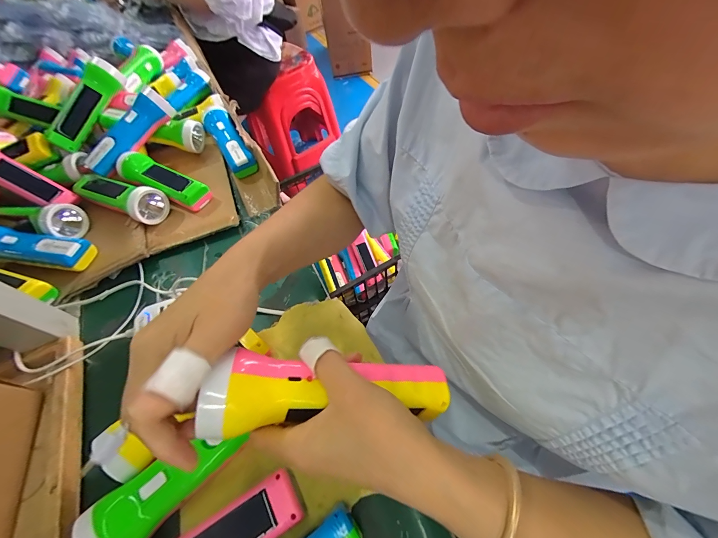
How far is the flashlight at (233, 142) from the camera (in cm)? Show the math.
Endpoints: (209, 107), (249, 176)
Real size ≈ 14.1 cm
Size in pixels = √((249 − 209)² + (176 − 107)²) = 80 px
Focal length ≈ 310 px
Distance = focal length × real size ÷ size in pixels = 310 × 14.1 ÷ 80 = 54.6 cm
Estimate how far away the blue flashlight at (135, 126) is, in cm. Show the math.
Endpoints: (90, 171), (163, 97)
Real size ≈ 16.8 cm
Size in pixels = √((163 − 90)² + (171 − 97)²) = 104 px
Distance = focal length × real size ÷ size in pixels = 310 × 16.8 ÷ 104 = 50.1 cm
